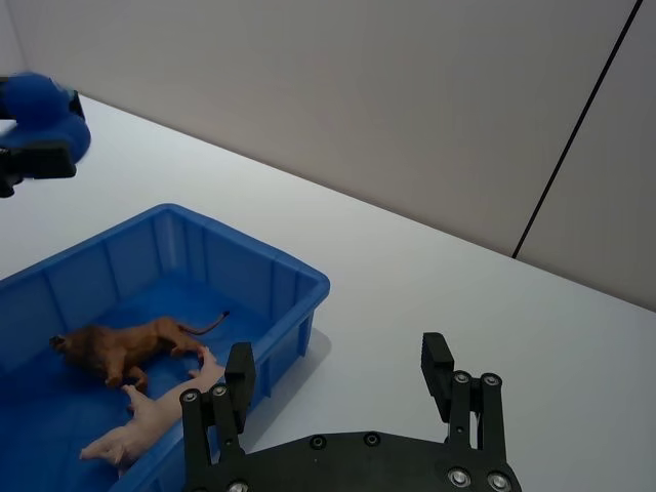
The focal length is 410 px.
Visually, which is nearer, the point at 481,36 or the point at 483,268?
the point at 481,36

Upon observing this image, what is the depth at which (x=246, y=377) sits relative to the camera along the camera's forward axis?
0.511ft

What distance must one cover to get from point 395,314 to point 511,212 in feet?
0.653

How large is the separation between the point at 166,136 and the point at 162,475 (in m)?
0.558

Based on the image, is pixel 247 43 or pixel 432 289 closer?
pixel 432 289

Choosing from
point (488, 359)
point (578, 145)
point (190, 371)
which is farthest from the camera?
point (578, 145)

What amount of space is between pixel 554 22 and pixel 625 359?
31.6 centimetres

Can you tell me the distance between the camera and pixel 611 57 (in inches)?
14.07

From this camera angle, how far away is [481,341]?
36.7 cm

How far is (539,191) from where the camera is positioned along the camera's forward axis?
1.439ft

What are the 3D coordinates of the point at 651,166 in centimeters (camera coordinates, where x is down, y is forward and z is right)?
(-7.5, 37.6, 30.6)

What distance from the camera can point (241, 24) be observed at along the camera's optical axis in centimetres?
53.1

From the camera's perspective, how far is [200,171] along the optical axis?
568 mm

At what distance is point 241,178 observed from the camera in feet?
1.846

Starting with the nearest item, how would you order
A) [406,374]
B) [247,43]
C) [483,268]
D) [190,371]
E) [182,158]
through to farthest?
[190,371]
[406,374]
[483,268]
[247,43]
[182,158]

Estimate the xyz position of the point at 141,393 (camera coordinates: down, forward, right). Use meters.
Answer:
(0.102, 0.278, -0.128)

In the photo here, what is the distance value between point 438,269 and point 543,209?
0.134 m

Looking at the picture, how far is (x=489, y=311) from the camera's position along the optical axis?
0.402 metres

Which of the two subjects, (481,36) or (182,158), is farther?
(182,158)

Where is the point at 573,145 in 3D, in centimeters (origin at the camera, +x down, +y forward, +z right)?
(-10.2, 40.1, 24.8)

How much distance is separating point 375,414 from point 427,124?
0.327 meters

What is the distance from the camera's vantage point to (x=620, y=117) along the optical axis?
37.1cm

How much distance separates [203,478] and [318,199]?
0.453 m
